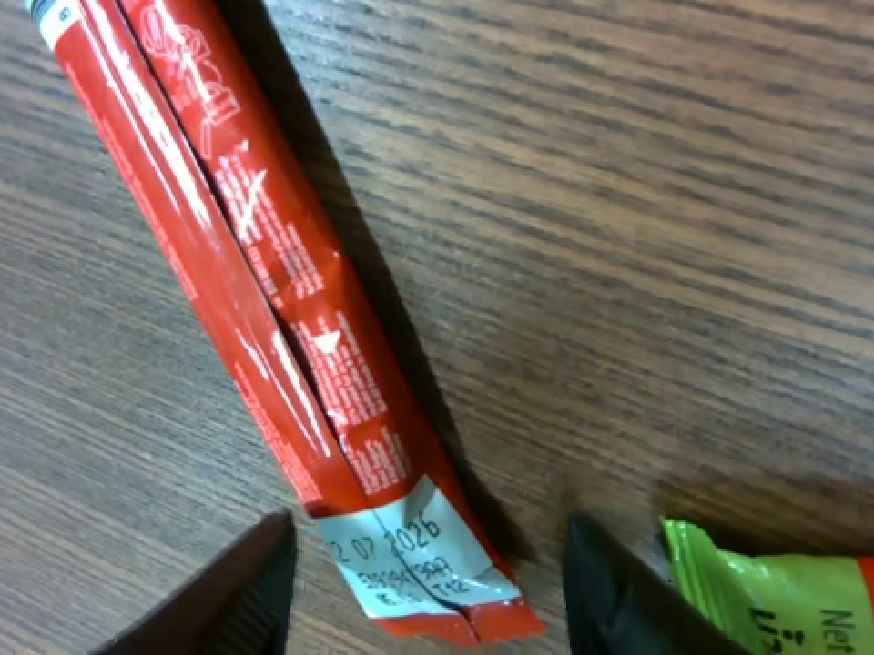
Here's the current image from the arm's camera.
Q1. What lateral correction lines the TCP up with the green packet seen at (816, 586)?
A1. Approximately 48 mm right.

